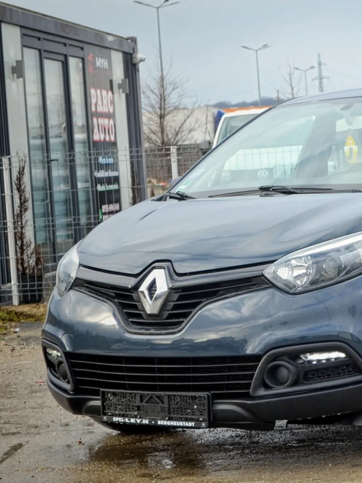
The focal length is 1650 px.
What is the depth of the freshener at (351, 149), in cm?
780.4
